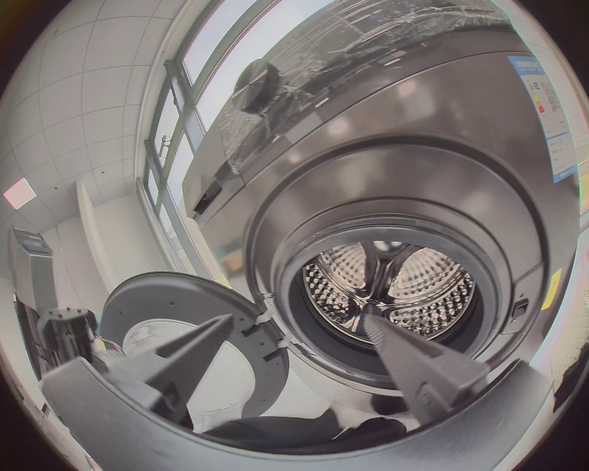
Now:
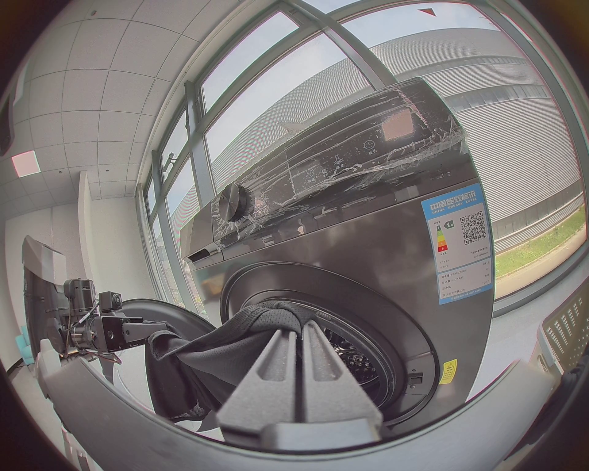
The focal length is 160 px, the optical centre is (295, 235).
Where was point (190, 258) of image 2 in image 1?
[197, 208]
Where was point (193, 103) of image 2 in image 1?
[178, 79]
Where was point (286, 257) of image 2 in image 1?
[362, 132]
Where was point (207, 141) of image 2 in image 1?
[199, 111]
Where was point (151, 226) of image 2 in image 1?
[158, 217]
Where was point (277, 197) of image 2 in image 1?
[332, 46]
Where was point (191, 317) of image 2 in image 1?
[209, 285]
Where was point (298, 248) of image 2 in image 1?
[382, 110]
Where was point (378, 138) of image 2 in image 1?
out of view
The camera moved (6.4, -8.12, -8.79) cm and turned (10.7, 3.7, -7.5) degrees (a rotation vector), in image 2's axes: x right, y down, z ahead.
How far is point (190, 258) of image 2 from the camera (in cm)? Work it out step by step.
In image 1: (197, 208)
Lens distortion: too large to triangulate
Depth ≈ 35.6 cm
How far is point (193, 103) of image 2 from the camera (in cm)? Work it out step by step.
In image 1: (178, 79)
Lens distortion: too large to triangulate
Depth ≈ 127.7 cm
